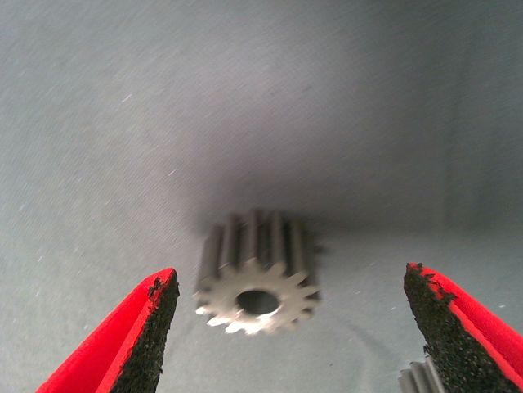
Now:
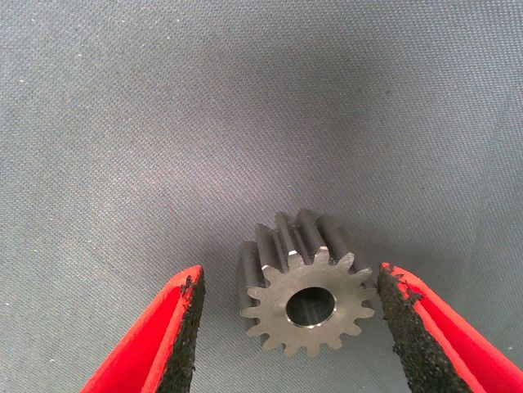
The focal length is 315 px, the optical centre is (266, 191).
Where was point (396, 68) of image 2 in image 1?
[342, 43]
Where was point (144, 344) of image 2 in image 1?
on the gripper
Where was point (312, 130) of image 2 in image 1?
[252, 131]
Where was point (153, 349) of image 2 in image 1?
on the gripper
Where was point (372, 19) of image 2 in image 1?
out of view
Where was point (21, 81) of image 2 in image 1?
out of view
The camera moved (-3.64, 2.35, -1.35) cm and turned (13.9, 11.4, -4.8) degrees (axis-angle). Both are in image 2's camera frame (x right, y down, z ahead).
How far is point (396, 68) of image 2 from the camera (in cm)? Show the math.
Same point in image 1: (342, 43)
Lens distortion: small
Corrected for the turn = (342, 43) rotated by (-13.9, -11.4, 4.8) degrees = (282, 135)
Disparity in x = 282 - 396 = -114 px
Pixels from centre = 282 - 266 = 16 px
Depth = (focal length * move right - pixels from centre * move ahead) / disparity = (315 * (-3.64) - 16 * (-1.35)) / (-114) = (-1146.6 - (-21.6)) / (-114) = -1125 / (-114) = 9.9 cm
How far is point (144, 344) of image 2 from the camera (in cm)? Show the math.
Same point in image 1: it moves with the camera, so can't triangulate
Estimated depth ~ 6.5 cm
